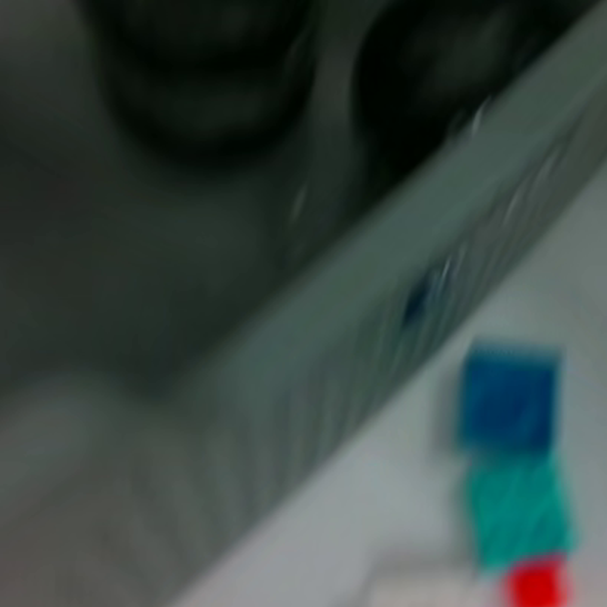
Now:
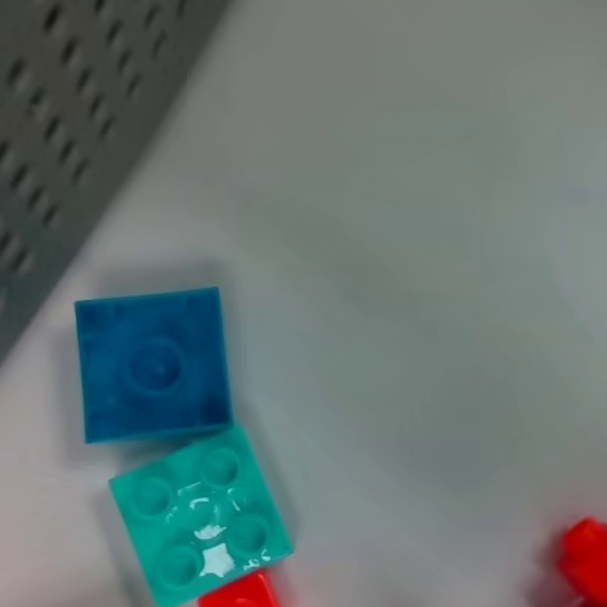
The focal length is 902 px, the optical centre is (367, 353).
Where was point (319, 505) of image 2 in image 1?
[596, 529]
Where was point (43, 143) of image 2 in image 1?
[528, 242]
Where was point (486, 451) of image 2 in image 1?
out of view
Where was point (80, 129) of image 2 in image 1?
[536, 241]
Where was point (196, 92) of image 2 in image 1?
[558, 240]
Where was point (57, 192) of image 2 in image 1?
[507, 274]
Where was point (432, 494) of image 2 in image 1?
out of view
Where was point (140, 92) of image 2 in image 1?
[553, 230]
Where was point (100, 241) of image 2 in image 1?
[479, 318]
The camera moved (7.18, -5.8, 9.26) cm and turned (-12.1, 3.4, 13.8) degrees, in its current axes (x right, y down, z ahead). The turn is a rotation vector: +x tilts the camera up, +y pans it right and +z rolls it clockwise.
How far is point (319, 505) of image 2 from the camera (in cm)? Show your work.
Match in image 1: (596, 529)
Lens distortion: small
Corrected for the turn = (596, 529) rotated by (12.1, -3.4, -13.8) degrees = (549, 285)
Parallax in x = 549 − 319 = 230 px
Pixels from centre = 549 − 367 = 182 px
Depth = (focal length × move right − pixels from centre × move ahead) / parallax = (902 × 7.18 − 182 × 9.26) / 230 = (6476.36 − 1685.32) / 230 = 4791.04 / 230 = 20.8 cm
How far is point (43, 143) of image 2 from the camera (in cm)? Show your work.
Match in image 1: (528, 242)
Lens distortion: small
Corrected for the turn = (528, 242) rotated by (12.1, -3.4, -13.8) degrees = (425, 13)
Parallax in x = 425 − 43 = 382 px
Pixels from centre = 425 − 367 = 58 px
Depth = (focal length × move right − pixels from centre × move ahead) / parallax = (902 × 7.18 − 58 × 9.26) / 382 = (6476.36 − 537.08) / 382 = 5939.28 / 382 = 15.5 cm
